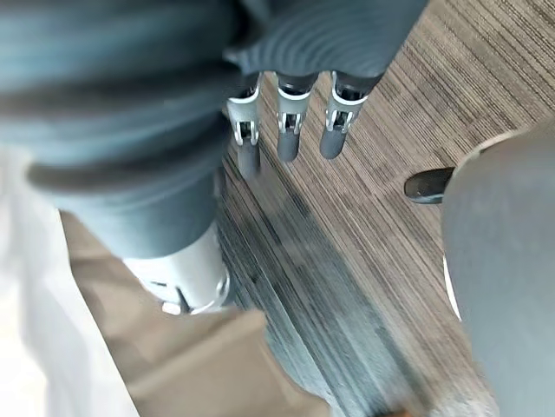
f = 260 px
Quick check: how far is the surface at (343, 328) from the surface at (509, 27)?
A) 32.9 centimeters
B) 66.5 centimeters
B) 66.5 centimeters
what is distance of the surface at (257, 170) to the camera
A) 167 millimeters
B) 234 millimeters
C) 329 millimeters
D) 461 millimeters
A) 167 millimeters
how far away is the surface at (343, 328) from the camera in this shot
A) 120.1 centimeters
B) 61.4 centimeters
B) 61.4 centimeters
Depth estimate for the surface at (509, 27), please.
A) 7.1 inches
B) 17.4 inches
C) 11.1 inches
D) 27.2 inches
B) 17.4 inches
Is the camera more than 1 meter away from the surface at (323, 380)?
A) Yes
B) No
B) No
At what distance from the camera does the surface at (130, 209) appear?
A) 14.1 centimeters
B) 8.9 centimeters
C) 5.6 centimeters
B) 8.9 centimeters
